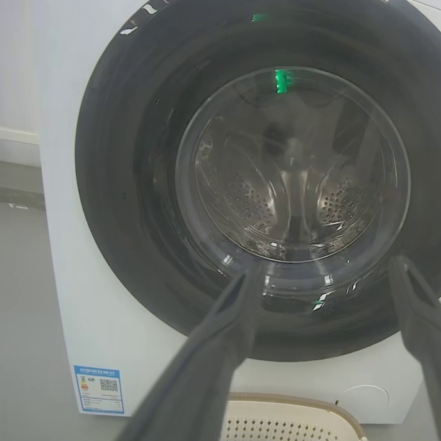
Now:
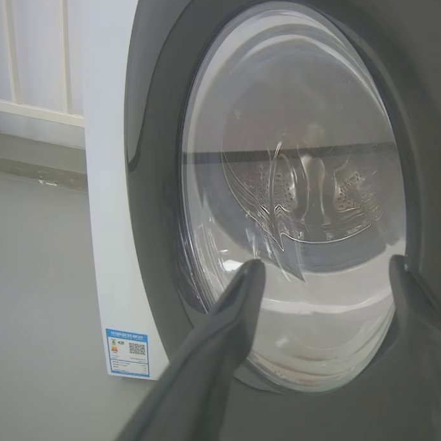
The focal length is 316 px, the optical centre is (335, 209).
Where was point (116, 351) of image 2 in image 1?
[86, 388]
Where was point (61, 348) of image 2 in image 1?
[29, 385]
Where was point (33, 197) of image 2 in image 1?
[2, 222]
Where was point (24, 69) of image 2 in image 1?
out of view
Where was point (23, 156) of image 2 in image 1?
out of view
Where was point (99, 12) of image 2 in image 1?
[53, 32]
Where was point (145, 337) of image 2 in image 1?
[116, 372]
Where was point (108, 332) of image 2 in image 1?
[76, 369]
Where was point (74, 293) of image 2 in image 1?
[43, 325]
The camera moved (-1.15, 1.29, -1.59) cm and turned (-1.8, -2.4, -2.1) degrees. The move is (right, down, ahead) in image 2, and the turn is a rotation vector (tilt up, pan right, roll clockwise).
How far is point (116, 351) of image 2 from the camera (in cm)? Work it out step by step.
Match in image 1: (86, 388)
Lens distortion: too large to triangulate
Depth: about 50.2 cm
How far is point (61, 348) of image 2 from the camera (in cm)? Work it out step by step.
Match in image 1: (29, 385)
Lens distortion: too large to triangulate
Depth: about 56.5 cm
